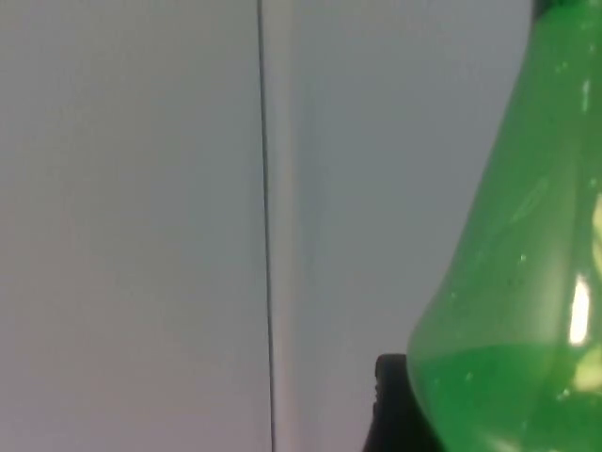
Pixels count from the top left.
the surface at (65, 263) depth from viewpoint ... 30cm
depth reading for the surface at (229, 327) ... 35cm
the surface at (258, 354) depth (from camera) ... 36cm
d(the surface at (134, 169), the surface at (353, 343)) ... 19cm
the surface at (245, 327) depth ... 35cm
